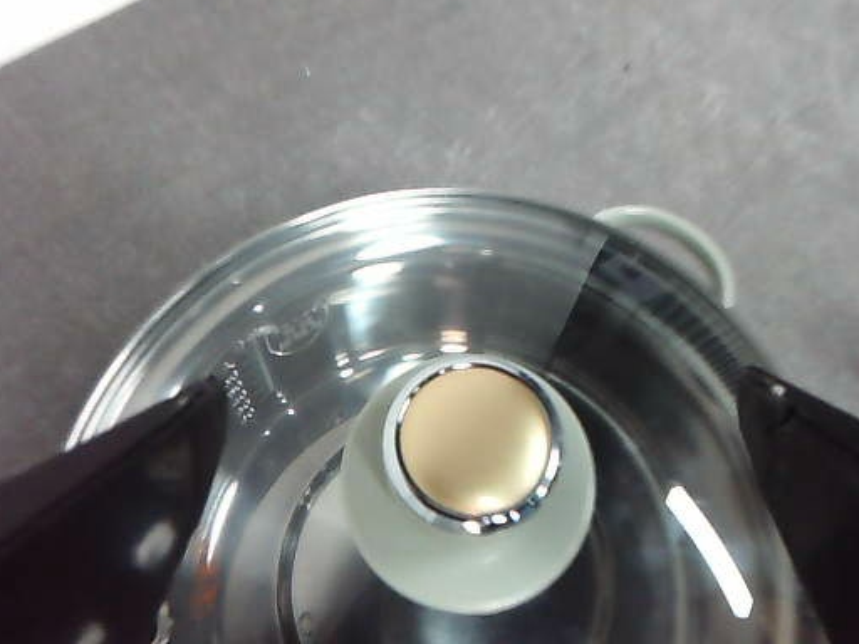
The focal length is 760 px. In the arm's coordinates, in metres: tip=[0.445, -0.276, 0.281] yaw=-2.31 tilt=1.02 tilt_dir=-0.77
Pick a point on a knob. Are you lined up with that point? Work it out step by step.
Knob: at (472, 483)
Going straight down, the gripper lands at: (472, 523)
Error right in the image: about 0.000 m
Error up in the image: about 0.009 m
Image right, in the arm's axes = (cos(yaw), sin(yaw)) = (cos(-2.31), sin(-2.31)) = (-0.674, -0.739)
Image up, in the arm's axes = (-sin(yaw), cos(yaw)) = (0.739, -0.674)
Move = error right * image right + error up * image up = 0.000 * (-0.674, -0.739) + 0.009 * (0.739, -0.674) = (0.007, -0.006) m
New position = tip + move = (0.445, -0.276) + (0.007, -0.006) = (0.452, -0.282) m
Distance to move = sqrt(0.007^2 + (-0.006)^2) = 0.009 m
Lined up (within 0.02 m)? 0.009 < 0.02, so yes
